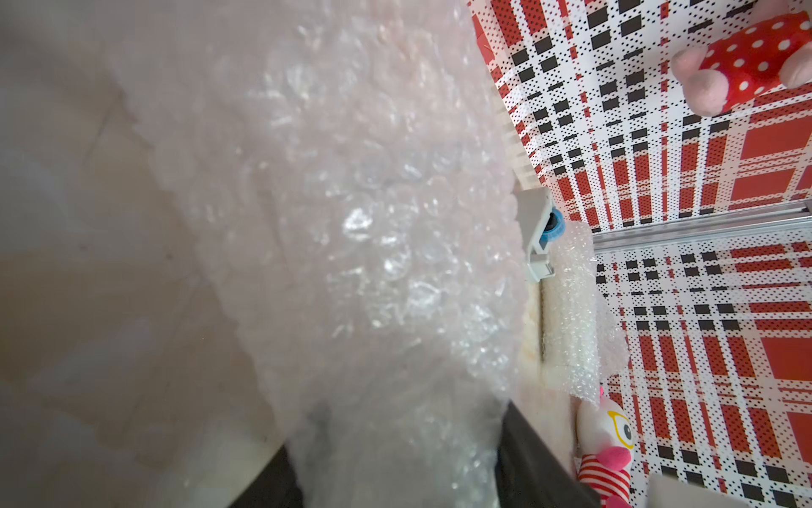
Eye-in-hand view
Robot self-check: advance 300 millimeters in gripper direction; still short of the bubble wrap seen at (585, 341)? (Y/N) N
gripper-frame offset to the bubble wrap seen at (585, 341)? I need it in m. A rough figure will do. 0.24 meters to the right; 0.19 meters down; 0.23 meters forward
